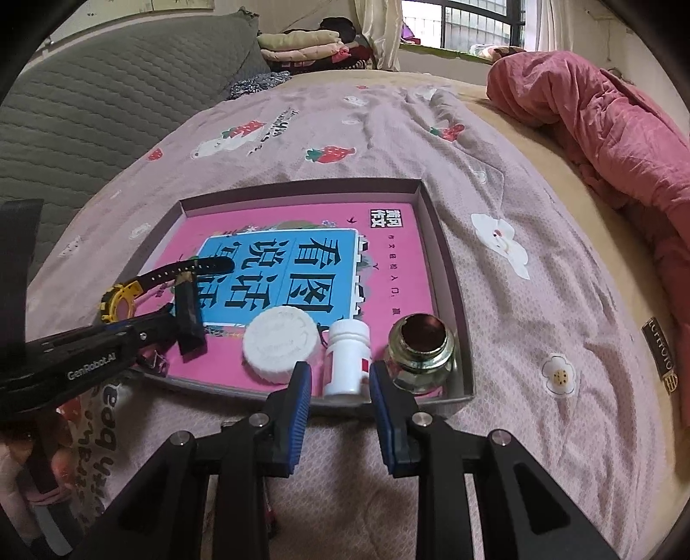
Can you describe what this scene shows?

A shallow tray with a pink and blue printed bottom rests on a bed with a pale patterned sheet, and it holds several small items. A black gripper reaches in from the bottom of the view, with another black device at the left. A rumpled pink cover and a window with bars are visible further back.

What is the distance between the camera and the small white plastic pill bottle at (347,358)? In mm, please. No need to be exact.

About 137 mm.

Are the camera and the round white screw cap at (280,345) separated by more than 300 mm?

Nope.

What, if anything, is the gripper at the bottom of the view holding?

Its jaws are open on either side of a small white bottle, but it doesn't appear to be gripping it yet.

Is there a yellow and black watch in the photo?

Yes, there is a yellow and black watch.

